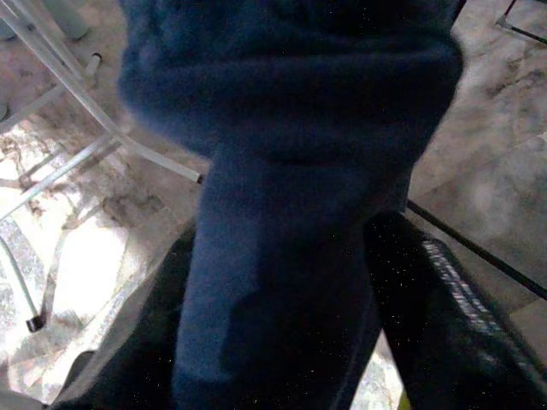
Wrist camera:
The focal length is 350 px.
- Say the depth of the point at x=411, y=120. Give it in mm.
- 64 millimeters
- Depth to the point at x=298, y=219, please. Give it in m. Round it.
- 0.06 meters
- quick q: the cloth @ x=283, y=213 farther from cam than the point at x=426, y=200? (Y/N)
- N
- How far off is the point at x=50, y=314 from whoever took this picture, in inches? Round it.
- 29 inches
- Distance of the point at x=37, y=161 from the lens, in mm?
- 873 millimeters
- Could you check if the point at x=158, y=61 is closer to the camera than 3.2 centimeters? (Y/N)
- N
